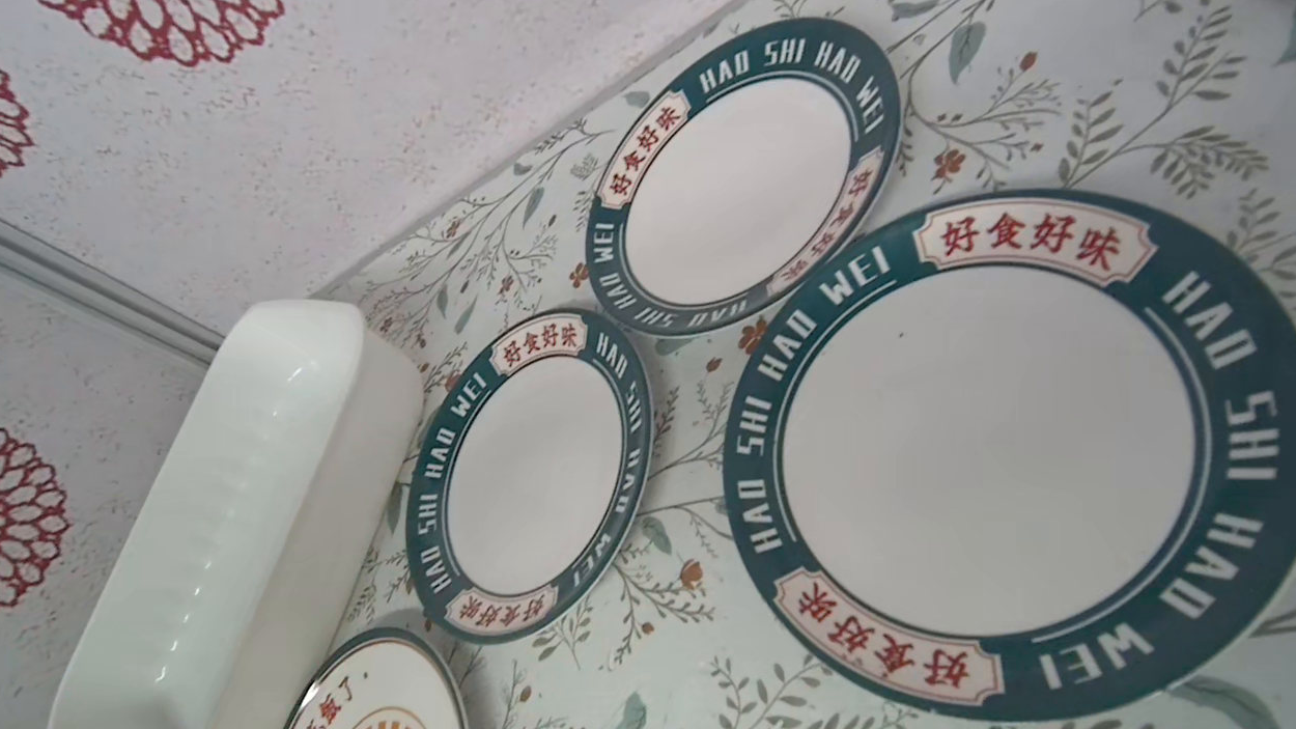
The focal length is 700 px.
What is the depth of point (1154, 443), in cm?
22.3
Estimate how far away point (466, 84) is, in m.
0.55
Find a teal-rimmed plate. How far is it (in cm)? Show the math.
Position in the image: (539, 432)
Opposite edges: (488, 641), (569, 309)
Size in the image = sqrt((569 - 488)^2 + (641 - 309)^2) = 342 px
Real size: about 17.8 cm
Depth = focal length * real size / size in the image = 700 * 17.8 / 342 = 36.4 cm
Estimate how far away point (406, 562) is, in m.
0.41
